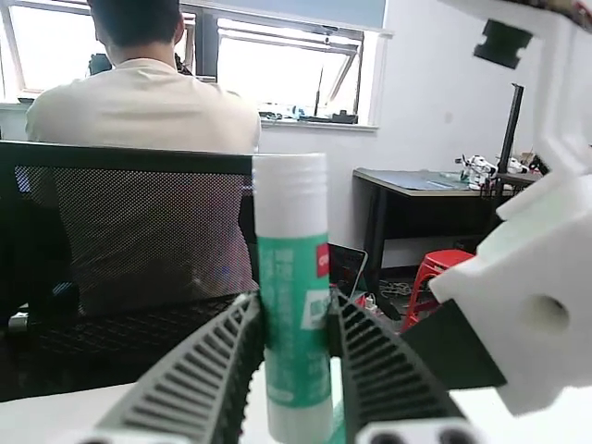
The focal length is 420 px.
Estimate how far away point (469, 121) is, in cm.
249.2
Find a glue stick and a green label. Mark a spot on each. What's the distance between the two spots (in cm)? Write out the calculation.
Glue stick: at (289, 182), depth ≈ 10.8 cm
Green label: at (292, 264), depth ≈ 11.2 cm
Gap across the image ≈ 2.1 cm
Depth gap = 11.2 - 10.8 = 0.4 cm
Straight-line distance = sqrt(gap across the image^2 + depth gap^2) = sqrt(2.1^2 + 0.4^2) = 2.1 cm
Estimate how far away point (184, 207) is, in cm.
65.2
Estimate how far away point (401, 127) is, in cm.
236.7
